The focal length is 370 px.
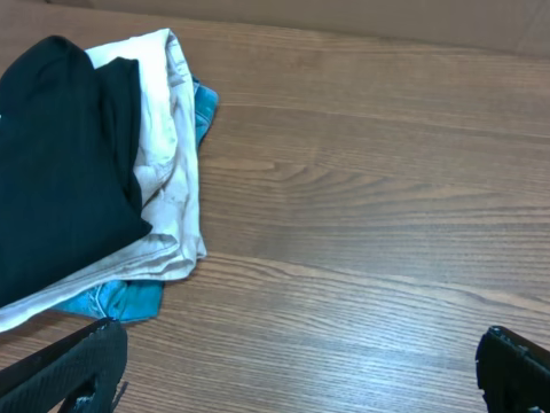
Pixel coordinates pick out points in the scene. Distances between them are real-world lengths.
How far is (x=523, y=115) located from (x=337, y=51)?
271 mm

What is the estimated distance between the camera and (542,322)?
0.340 meters

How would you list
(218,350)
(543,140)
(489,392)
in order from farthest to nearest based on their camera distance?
(543,140) > (218,350) > (489,392)

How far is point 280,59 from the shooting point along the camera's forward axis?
21.27 inches

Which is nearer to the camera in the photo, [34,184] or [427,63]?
[34,184]

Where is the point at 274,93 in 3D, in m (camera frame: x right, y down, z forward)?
(0.000, -0.153, 0.507)

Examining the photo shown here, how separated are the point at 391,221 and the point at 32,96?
0.368m

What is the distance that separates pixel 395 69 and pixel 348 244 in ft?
0.931

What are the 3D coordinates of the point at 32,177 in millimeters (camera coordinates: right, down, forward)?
(-185, -22, 299)

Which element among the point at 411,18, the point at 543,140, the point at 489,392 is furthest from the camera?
the point at 411,18

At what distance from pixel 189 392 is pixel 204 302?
0.265ft

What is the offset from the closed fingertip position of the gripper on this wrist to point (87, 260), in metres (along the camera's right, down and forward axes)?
(-0.149, 0.008, 0.201)

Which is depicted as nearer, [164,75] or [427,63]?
[164,75]

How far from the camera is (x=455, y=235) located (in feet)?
1.280

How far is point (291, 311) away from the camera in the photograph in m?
0.363

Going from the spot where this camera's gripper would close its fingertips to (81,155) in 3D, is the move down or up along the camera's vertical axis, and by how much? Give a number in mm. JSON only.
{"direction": "up", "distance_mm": 73}

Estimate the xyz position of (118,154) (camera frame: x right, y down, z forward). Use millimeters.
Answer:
(-124, -42, 309)

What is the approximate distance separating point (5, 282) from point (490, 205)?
464 millimetres

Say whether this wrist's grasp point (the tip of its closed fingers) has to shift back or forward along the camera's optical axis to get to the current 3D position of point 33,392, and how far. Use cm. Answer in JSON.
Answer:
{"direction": "back", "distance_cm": 2.7}

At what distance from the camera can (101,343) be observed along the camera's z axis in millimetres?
88

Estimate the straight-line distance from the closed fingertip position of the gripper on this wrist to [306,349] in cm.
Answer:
27.0

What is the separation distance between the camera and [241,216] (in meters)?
0.418

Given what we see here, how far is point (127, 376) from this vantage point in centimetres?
34.4

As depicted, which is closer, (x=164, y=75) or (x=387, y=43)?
(x=164, y=75)

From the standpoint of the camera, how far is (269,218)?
0.414 meters

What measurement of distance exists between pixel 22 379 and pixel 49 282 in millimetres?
276

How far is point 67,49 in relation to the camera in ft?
1.165
